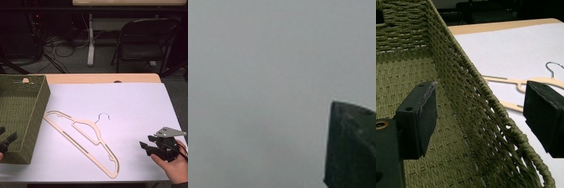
Operator: Which of the spot at pixel (293, 123) and the spot at pixel (367, 128) is at the front, depth-wise?
Robot: spot at pixel (367, 128)
Operator: Which of the spot at pixel (214, 13) and the spot at pixel (196, 145) is at the front, depth-wise?
Robot: spot at pixel (196, 145)
Operator: Which of the spot at pixel (272, 132) and the spot at pixel (347, 147) is at the front, depth-wise?
Robot: spot at pixel (347, 147)
